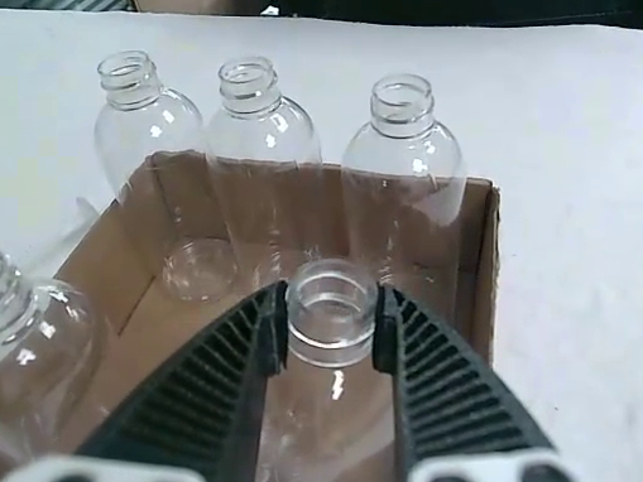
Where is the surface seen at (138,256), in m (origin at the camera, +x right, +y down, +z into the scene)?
(-0.106, 0.009, 0.337)

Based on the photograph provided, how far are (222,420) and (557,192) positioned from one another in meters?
0.330

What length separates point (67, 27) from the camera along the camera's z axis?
23.90 inches

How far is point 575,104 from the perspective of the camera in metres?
0.429

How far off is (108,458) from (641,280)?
314 mm

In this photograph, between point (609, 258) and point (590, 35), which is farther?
point (590, 35)

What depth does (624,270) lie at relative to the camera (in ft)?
1.056

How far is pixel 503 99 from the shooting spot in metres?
0.443

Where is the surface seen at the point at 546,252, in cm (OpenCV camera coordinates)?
(13.5, 0.7, 33.7)

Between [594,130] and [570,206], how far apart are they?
0.085 m

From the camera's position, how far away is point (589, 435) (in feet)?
0.867

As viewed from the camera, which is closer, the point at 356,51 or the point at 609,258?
the point at 609,258

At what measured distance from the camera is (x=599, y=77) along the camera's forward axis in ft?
1.468

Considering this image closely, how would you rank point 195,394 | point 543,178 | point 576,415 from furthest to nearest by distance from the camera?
1. point 543,178
2. point 576,415
3. point 195,394

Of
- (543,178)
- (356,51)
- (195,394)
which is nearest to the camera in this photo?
(195,394)

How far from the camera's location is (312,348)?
0.139 m

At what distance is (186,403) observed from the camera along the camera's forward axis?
96mm

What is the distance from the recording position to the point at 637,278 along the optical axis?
31.7 cm

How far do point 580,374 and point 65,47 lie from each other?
553 millimetres

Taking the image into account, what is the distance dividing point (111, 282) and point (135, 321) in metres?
0.029

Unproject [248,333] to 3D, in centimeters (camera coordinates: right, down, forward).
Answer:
(-1.5, 1.9, 11.9)

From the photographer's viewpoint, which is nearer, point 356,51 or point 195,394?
point 195,394
